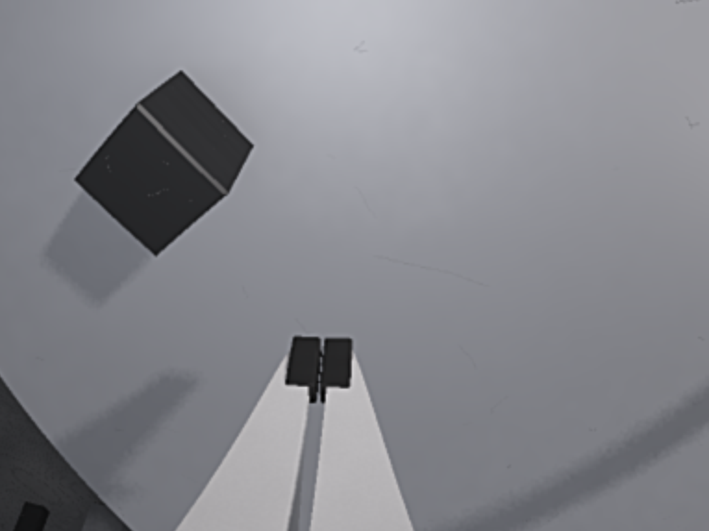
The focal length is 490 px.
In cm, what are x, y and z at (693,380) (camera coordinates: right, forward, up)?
(17.4, 20.5, -6.2)

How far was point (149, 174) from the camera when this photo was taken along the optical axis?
11.1 centimetres

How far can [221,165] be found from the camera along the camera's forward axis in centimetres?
11.7

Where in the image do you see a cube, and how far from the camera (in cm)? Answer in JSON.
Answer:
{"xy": [165, 163], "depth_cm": 10.9}

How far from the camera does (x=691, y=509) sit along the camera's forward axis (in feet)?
1.048

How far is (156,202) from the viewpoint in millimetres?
115

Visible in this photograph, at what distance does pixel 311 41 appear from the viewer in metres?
0.120

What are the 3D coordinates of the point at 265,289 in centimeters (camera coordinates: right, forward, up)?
(-3.2, 17.2, -0.9)

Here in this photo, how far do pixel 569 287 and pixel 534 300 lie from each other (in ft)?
0.047

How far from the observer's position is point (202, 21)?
116 millimetres

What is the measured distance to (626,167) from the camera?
0.138 metres

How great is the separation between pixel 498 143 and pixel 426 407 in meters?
0.126

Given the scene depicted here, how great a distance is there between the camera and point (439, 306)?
174mm

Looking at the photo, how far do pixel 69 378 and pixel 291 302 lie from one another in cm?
13.5
